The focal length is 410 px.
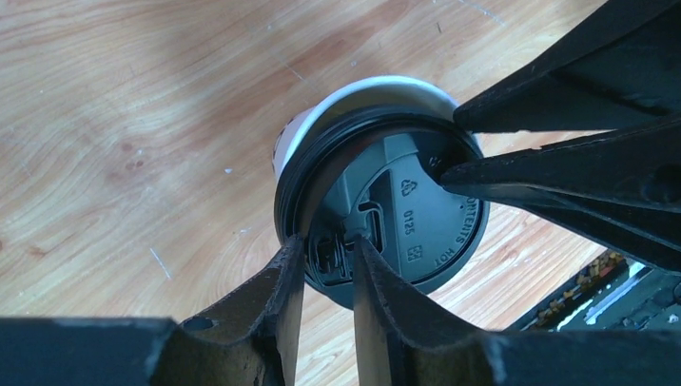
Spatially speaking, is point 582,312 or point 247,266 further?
point 582,312

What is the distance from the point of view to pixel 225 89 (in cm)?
24.3

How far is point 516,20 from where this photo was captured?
0.292 meters

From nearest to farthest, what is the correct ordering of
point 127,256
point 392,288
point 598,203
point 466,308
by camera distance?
1. point 392,288
2. point 598,203
3. point 127,256
4. point 466,308

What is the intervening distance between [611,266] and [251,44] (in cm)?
37.5

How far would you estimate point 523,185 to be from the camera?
0.402ft

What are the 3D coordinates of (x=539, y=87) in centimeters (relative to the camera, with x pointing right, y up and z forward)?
(5.9, 3.1, 12.3)

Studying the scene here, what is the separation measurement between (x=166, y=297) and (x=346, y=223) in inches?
6.47

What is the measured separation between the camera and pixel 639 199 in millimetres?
88

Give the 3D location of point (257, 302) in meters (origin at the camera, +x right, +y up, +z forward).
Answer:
(-0.018, -0.023, 0.086)

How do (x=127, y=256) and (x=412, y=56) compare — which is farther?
(x=412, y=56)

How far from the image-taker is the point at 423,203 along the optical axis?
0.159 m

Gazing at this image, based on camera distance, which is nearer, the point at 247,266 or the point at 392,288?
the point at 392,288

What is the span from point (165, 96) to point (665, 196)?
23.1 centimetres

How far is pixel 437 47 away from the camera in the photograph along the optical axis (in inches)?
10.97

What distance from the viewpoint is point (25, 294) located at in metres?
0.232

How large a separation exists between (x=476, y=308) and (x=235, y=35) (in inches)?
10.59

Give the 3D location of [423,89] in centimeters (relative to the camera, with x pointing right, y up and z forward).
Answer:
(3.3, 4.1, 16.4)

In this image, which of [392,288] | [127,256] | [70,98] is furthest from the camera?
[127,256]

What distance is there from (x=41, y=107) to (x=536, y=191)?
243mm

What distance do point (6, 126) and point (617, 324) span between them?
1.635 ft

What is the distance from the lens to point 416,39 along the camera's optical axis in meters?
0.273

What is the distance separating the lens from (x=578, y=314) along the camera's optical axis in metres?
0.371
